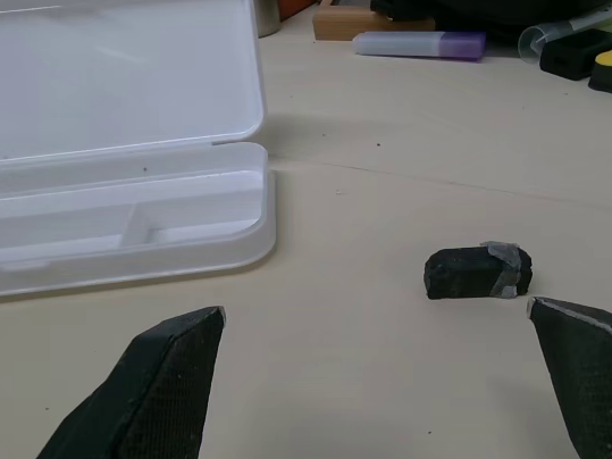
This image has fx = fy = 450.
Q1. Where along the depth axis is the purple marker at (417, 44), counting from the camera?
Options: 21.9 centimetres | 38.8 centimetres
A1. 38.8 centimetres

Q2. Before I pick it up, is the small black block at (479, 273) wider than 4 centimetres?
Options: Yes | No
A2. No

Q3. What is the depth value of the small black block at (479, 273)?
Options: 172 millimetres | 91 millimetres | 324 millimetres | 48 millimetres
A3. 172 millimetres

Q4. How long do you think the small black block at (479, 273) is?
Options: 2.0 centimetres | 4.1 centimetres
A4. 4.1 centimetres

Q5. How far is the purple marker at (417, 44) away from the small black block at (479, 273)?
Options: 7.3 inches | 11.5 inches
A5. 11.5 inches

